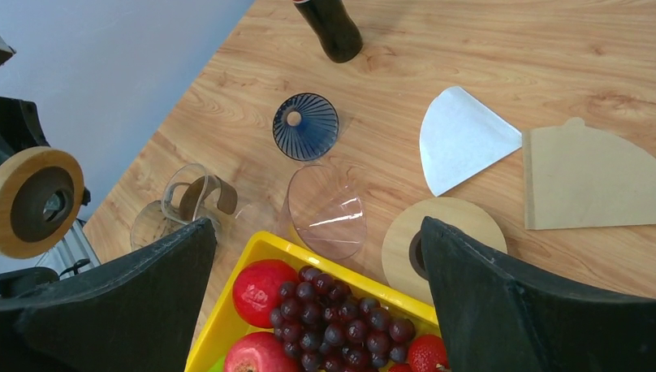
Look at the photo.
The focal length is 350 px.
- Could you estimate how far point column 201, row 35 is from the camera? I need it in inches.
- 31.8 inches
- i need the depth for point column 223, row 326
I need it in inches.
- 15.8 inches
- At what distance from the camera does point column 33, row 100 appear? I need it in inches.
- 25.0 inches
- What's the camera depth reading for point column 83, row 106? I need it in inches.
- 27.4 inches
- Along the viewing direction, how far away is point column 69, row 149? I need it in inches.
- 27.8 inches
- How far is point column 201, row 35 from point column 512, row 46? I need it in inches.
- 26.3 inches
